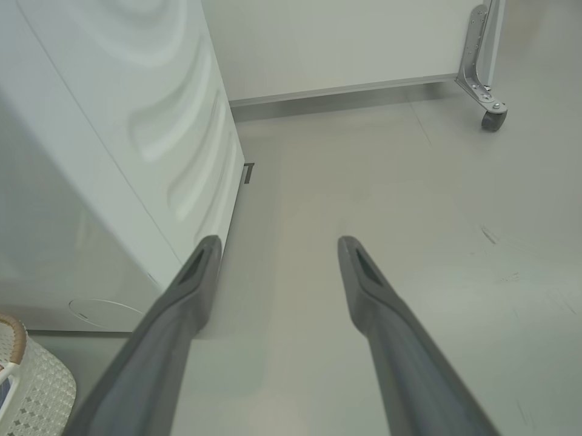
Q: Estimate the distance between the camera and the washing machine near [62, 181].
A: 22.8 cm
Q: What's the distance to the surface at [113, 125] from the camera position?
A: 27.8 cm
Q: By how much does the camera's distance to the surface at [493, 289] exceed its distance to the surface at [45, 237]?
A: 19.7 cm
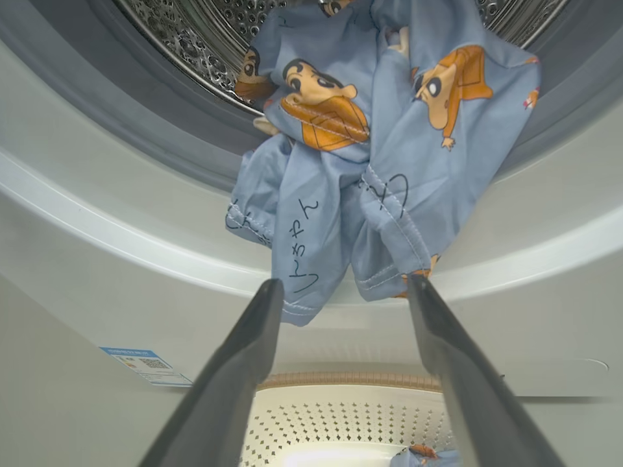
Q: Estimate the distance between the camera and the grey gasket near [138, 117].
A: 19.8 cm
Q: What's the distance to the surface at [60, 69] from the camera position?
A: 18.0 cm
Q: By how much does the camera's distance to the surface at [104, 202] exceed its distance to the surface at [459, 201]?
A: 8.6 cm
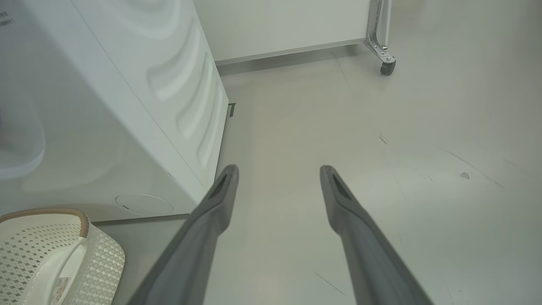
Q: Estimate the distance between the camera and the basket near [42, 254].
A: 50.5 cm
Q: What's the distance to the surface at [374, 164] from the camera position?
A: 54.6 cm
